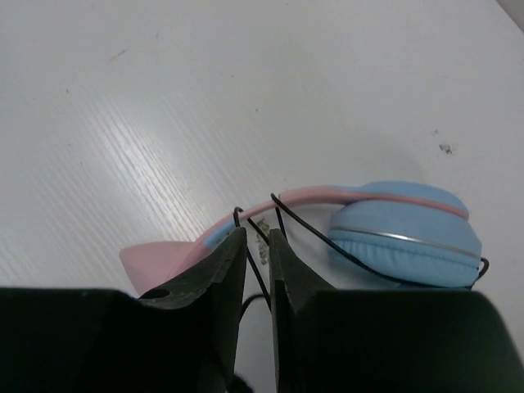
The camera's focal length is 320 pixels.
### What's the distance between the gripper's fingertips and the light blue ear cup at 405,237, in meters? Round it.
0.08 m

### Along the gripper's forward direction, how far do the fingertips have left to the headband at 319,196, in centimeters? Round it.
5 cm

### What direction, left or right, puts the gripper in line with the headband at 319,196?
right

